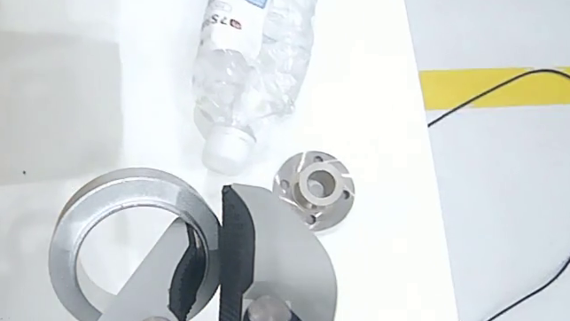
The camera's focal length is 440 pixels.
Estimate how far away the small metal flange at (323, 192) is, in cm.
30.4
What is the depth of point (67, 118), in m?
0.309
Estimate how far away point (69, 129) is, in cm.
30.7
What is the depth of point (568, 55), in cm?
107.8
